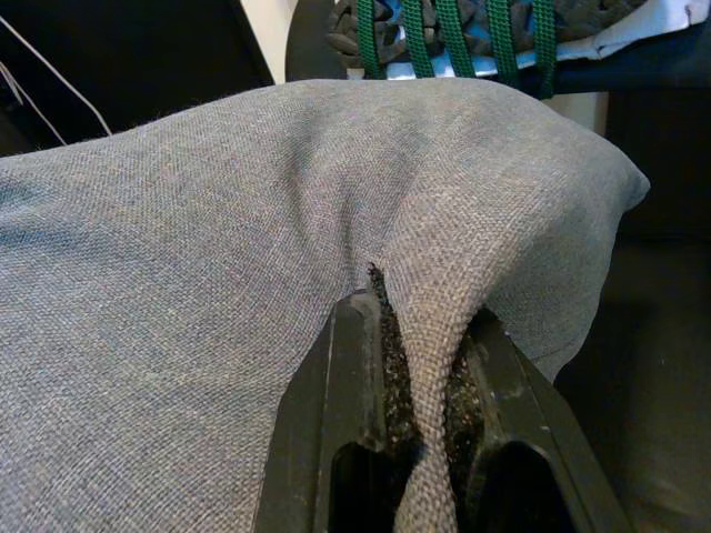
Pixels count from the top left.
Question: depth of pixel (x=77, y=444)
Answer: approximately 7.3 cm

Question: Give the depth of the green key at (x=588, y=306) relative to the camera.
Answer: no green key visible

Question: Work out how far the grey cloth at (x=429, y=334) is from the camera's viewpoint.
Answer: approximately 7.1 cm

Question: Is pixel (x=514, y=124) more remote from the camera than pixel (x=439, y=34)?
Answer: no

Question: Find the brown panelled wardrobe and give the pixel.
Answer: not in frame

